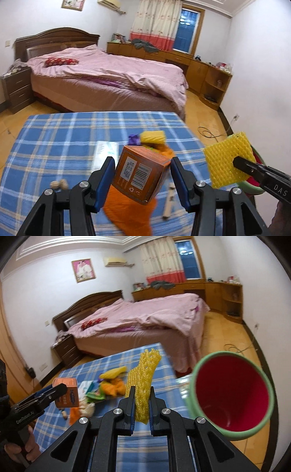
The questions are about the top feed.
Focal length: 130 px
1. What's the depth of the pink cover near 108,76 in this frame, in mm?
966 mm
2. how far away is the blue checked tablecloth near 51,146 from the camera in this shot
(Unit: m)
0.247 m
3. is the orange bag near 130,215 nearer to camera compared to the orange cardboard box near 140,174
nope
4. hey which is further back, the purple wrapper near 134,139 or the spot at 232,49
the spot at 232,49
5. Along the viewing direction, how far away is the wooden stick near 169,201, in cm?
19.5 cm
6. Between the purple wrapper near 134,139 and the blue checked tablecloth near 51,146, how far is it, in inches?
8.3 in
